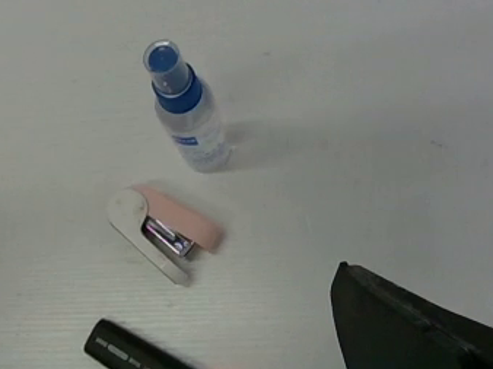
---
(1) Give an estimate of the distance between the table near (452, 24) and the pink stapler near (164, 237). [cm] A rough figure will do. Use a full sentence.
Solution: The straight-line distance between the table near (452, 24) and the pink stapler near (164, 237) is 23 cm.
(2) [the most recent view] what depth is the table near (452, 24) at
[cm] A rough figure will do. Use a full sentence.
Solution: From where the picture was taken, the table near (452, 24) is about 39 cm away.
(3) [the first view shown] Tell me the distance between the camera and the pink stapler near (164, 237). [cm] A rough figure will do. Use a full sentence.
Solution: The z-distance from the camera to the pink stapler near (164, 237) is 34 cm.
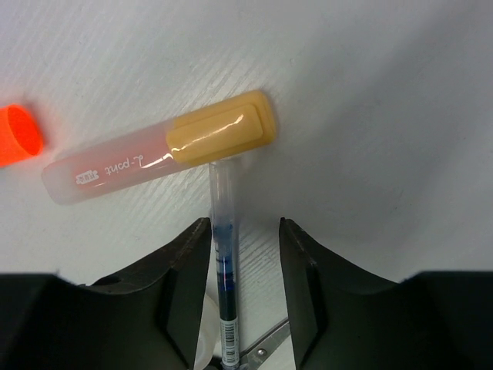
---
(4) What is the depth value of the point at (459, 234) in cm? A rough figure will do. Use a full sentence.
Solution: Relative to the camera, the point at (459, 234) sits at a depth of 14 cm.
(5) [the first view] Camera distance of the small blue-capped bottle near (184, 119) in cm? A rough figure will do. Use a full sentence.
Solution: From the lens, the small blue-capped bottle near (184, 119) is about 29 cm away.
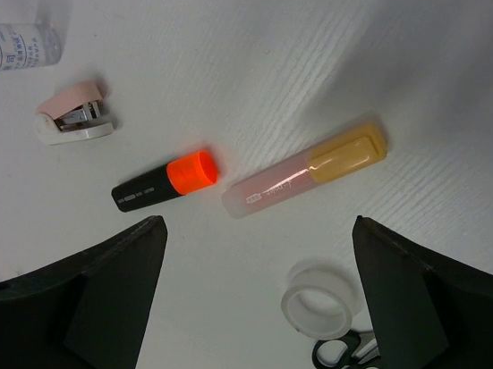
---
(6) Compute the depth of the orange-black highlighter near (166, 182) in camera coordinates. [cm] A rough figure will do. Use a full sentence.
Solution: The camera is separated from the orange-black highlighter near (166, 182) by 26 cm.
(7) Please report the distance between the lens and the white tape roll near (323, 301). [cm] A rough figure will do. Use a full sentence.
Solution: From where the picture was taken, the white tape roll near (323, 301) is about 27 cm away.
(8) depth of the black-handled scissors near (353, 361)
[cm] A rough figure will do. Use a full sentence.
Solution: Looking through the camera, the black-handled scissors near (353, 361) are about 27 cm away.
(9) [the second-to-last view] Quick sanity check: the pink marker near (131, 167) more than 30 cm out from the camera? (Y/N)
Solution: N
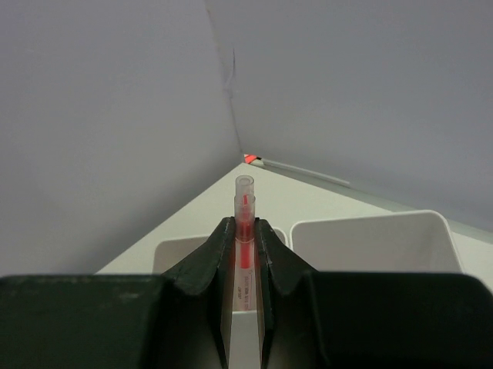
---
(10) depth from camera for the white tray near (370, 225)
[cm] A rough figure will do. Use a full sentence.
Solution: Looking through the camera, the white tray near (370, 225) is about 20 cm away.
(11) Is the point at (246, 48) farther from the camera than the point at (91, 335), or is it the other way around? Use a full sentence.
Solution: Given the point at (246, 48) and the point at (91, 335), the farther one from the lens is the point at (246, 48).
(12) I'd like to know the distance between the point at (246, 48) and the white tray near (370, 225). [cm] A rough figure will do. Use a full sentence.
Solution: The distance from the point at (246, 48) to the white tray near (370, 225) is 33 cm.
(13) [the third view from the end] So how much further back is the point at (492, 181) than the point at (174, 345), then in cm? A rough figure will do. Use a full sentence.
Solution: The point at (492, 181) sits deeper in the scene than the point at (174, 345), by 5 cm.
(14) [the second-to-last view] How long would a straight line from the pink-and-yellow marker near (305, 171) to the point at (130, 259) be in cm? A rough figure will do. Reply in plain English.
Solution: Straight-line distance, the pink-and-yellow marker near (305, 171) to the point at (130, 259): 13 cm.
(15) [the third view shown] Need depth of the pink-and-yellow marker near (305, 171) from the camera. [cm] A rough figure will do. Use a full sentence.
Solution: Judging by eye, the pink-and-yellow marker near (305, 171) is 22 cm from the camera.
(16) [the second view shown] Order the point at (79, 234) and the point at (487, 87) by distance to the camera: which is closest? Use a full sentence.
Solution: Depth-wise, of the point at (79, 234) and the point at (487, 87), the nearer is the point at (487, 87).
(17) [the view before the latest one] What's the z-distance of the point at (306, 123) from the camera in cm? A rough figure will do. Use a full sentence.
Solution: Relative to the camera, the point at (306, 123) sits at a depth of 22 cm.
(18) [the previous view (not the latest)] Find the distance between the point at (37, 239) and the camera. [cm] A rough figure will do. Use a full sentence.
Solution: The point at (37, 239) is at a depth of 40 cm.
